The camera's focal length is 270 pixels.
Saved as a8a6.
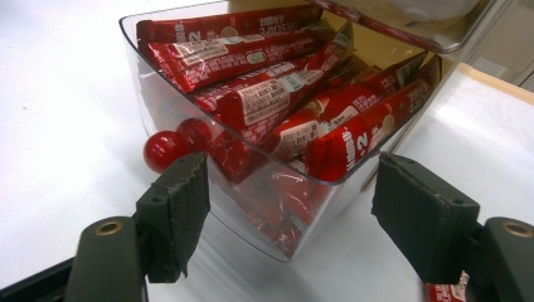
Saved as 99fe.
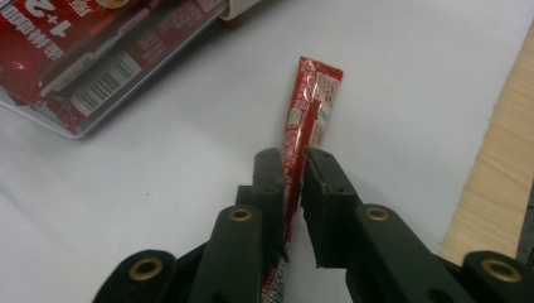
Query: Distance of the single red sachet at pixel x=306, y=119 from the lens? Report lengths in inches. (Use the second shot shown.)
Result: 4.9 inches
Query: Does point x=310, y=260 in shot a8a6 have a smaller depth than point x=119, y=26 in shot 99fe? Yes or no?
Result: no
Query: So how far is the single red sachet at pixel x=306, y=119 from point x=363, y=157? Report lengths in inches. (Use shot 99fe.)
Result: 1.5 inches
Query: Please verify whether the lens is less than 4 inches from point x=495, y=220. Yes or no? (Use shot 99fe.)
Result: no
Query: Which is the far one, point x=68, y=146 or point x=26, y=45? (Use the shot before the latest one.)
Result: point x=26, y=45
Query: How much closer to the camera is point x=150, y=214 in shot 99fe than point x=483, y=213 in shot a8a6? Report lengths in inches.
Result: 2.6 inches
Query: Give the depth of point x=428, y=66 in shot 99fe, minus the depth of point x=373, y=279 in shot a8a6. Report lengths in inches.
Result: 1.2 inches
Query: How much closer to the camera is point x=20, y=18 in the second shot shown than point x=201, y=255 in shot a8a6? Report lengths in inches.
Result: 2.0 inches
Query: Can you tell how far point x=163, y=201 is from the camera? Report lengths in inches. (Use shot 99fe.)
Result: 4.8 inches
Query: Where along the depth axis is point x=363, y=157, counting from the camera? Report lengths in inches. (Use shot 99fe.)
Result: 5.5 inches
